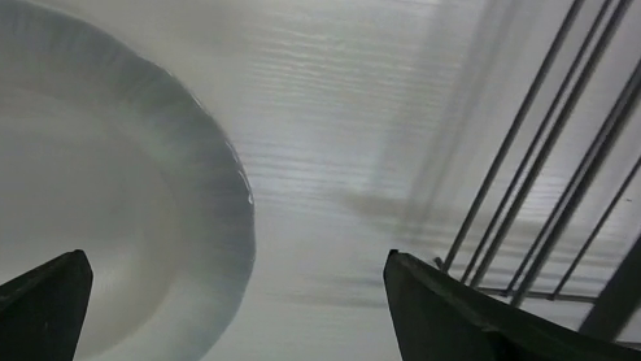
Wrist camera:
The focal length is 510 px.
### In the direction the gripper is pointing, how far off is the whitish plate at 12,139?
5.7 cm.

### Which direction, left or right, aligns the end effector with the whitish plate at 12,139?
Left.

